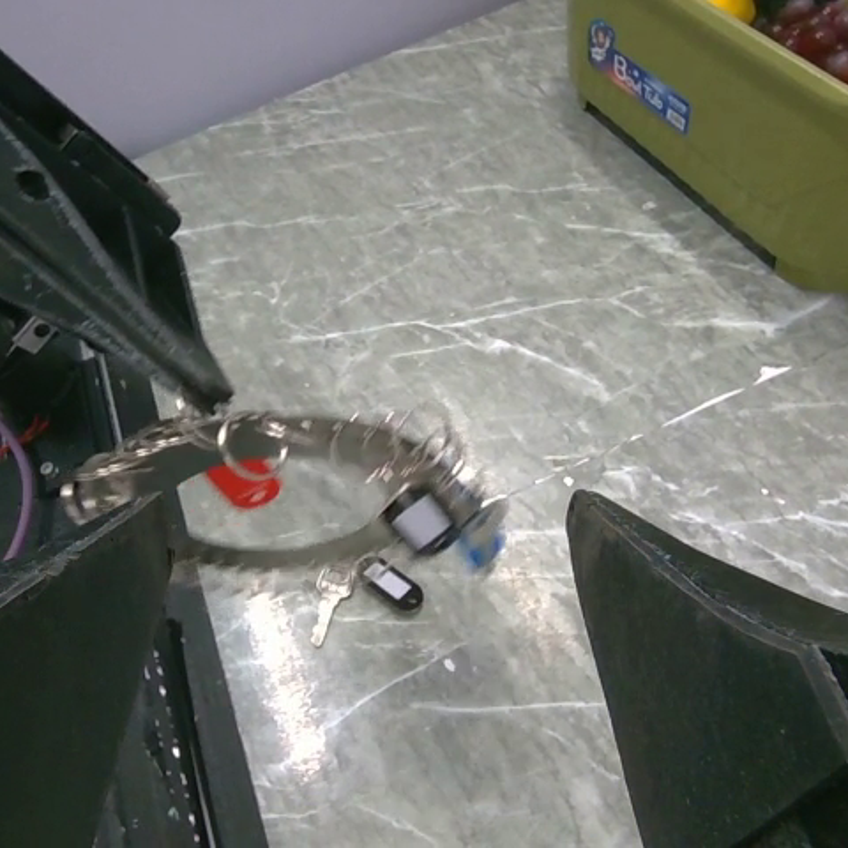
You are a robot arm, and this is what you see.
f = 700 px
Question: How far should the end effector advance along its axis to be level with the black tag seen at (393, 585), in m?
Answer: Around 0.122 m to go.

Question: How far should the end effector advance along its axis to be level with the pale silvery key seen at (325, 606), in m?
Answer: Around 0.114 m to go.

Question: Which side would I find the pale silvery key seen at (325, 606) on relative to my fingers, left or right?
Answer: Should be left.

